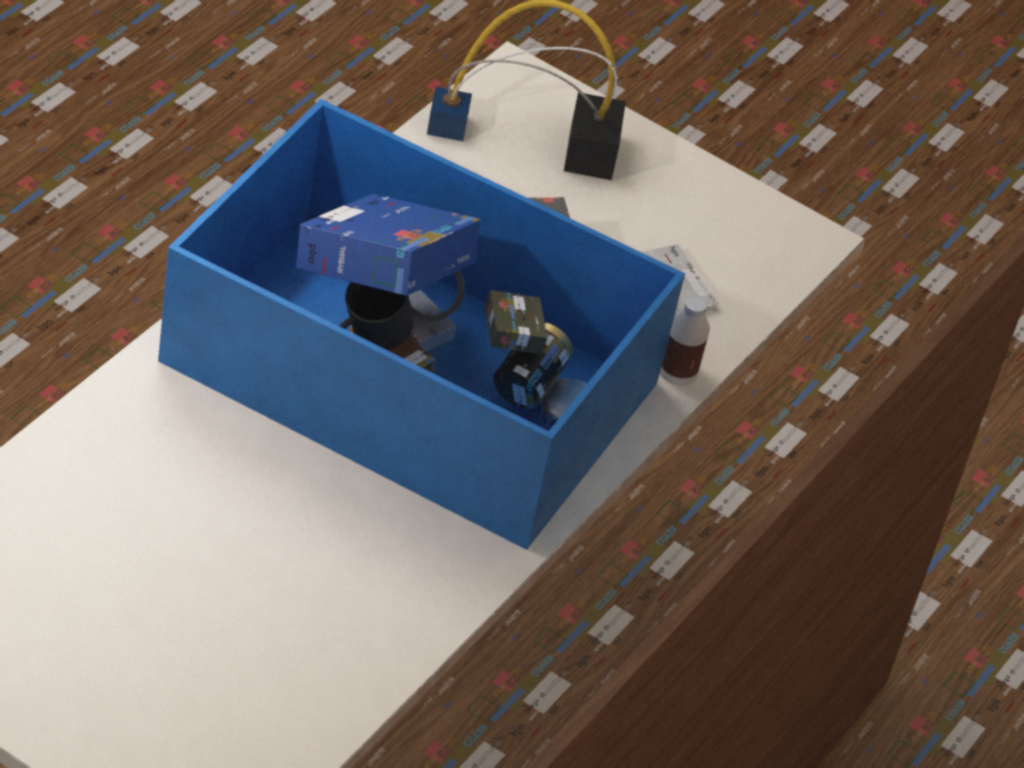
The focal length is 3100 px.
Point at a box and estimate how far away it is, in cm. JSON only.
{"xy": [515, 322], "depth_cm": 432.8}
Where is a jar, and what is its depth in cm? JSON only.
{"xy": [533, 370], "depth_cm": 433.7}
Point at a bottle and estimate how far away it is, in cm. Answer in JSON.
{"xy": [686, 344], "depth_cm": 443.8}
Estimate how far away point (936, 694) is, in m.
5.318
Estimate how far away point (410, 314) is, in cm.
432.8
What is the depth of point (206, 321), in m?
4.272
